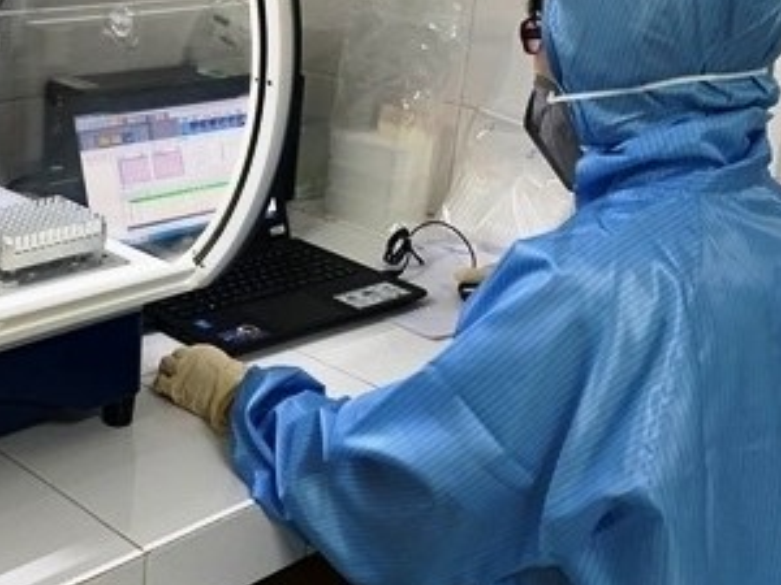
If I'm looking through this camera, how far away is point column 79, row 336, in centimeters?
167.8 centimeters
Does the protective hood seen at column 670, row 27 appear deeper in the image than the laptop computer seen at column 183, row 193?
no
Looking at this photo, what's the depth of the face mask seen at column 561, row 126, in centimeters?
164.0 centimeters
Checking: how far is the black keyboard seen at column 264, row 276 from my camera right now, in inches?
83.2 inches
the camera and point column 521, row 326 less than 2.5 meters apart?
yes
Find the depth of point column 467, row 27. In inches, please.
92.4 inches
